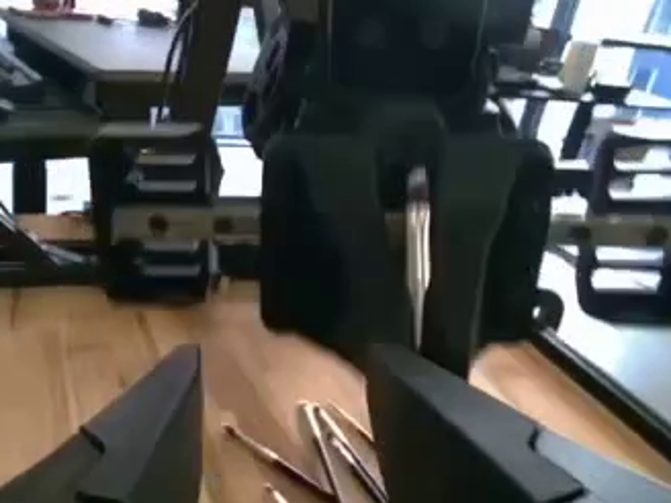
From the lens, the spot at pixel (311,452) is about 52.5 cm away.
From where the picture was taken, the spot at pixel (516,424) is about 7.9 cm away.
The distance from the camera to the spot at pixel (553,95) is 280.8 cm.
